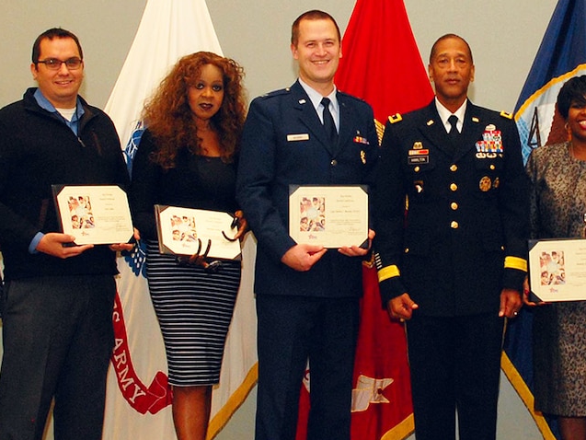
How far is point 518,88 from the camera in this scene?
460 centimetres

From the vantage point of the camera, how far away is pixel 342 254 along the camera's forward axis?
3602mm

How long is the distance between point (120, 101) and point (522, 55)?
1.78 metres

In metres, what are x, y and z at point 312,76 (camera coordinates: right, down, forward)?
(0.07, -0.50, 3.65)

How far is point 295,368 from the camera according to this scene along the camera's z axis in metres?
3.64

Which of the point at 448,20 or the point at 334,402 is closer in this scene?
the point at 334,402

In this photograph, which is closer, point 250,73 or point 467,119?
point 467,119

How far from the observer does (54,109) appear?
370 centimetres

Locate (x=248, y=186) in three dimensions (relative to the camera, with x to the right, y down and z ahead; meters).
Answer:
(-0.15, -0.12, 3.56)

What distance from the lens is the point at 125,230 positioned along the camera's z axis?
3.59 meters

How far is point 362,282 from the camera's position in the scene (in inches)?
148

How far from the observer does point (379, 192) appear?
362cm

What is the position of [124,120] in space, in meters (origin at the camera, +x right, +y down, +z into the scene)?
(-0.69, -0.41, 4.30)

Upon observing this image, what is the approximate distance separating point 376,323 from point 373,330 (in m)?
0.03

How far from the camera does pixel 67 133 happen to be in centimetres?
368

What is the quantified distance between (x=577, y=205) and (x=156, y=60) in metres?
1.83

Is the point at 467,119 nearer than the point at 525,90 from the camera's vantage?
Yes

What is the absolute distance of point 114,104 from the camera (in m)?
4.32

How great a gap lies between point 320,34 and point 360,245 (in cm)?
76

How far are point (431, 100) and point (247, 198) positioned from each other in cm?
106

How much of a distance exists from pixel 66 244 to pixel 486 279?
1.42 metres
